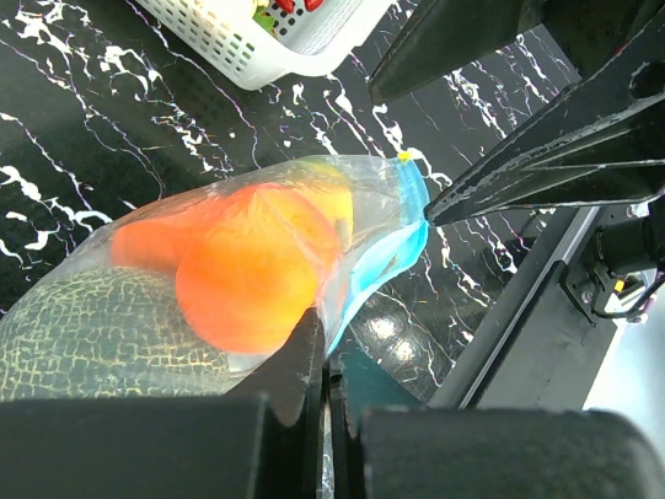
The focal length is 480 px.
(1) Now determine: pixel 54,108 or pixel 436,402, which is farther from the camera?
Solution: pixel 436,402
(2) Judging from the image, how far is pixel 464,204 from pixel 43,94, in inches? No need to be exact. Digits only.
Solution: 12
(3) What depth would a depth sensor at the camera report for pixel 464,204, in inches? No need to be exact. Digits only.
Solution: 7
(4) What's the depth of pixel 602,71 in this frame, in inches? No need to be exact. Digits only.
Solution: 5
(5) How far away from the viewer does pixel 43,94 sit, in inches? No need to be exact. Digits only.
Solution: 13
